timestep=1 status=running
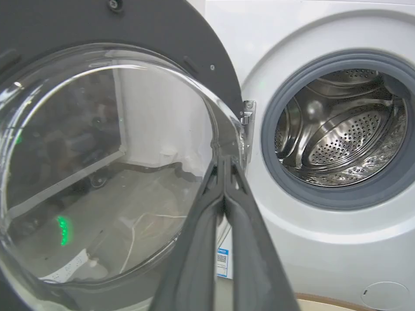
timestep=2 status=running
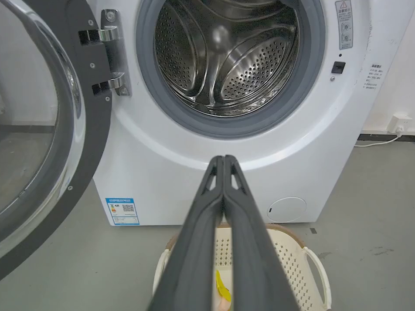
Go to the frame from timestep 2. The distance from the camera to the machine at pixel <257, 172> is 50.4cm.
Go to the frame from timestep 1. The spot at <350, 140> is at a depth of 68.2cm.
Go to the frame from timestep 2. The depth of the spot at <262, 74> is 69.3cm.
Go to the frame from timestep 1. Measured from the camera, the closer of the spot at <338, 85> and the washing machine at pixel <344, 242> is the washing machine at pixel <344, 242>.
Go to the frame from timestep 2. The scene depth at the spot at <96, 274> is 54.4cm.
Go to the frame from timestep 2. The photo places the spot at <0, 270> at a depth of 28.9cm.
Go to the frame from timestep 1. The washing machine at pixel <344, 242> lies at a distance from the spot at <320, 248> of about 5.7cm.
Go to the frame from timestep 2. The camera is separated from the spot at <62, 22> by 26.5cm.
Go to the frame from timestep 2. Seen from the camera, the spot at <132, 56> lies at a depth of 37.8cm.
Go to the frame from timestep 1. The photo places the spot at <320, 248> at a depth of 48.4cm.
